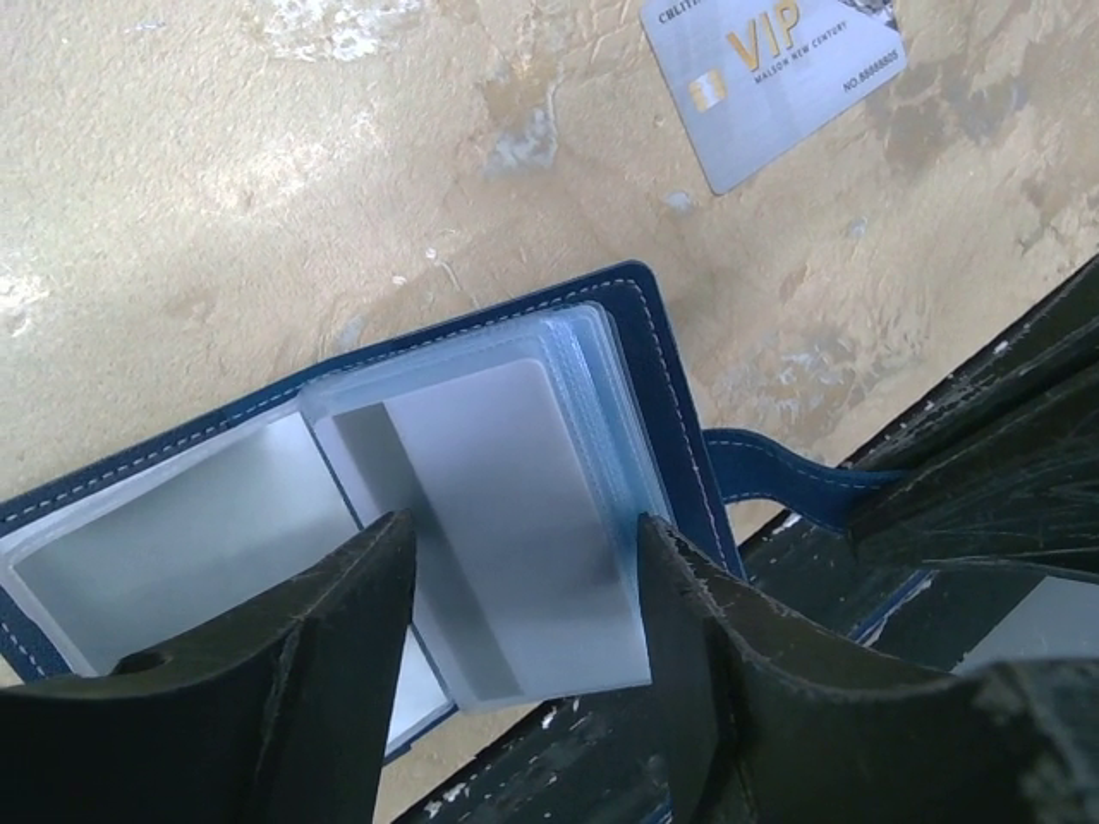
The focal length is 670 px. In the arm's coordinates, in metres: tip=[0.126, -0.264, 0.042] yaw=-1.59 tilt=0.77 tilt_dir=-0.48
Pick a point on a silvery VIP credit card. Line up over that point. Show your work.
Silvery VIP credit card: pixel (761, 72)
Spot straight below the gripper: (523, 528)
Error right in the picture ≈ 0.084 m
Error up in the picture ≈ 0.114 m
Picture right, in the arm's axes = (cos(yaw), sin(yaw)) = (cos(-1.59), sin(-1.59)) = (-0.019, -1.000)
Picture up, in the arm's axes = (-sin(yaw), cos(yaw)) = (1.000, -0.019)
Move = error right × picture right + error up × picture up = 0.084 × (-0.019, -1.000) + 0.114 × (1.000, -0.019) = (0.112, -0.086) m
New position = tip + move = (0.126, -0.264) + (0.112, -0.086) = (0.238, -0.350) m
Length of the move = √(0.112² + (-0.086)²) = 0.141 m
Lined up to begin with (within 0.02 m)? 0.141 ≥ 0.02, so no
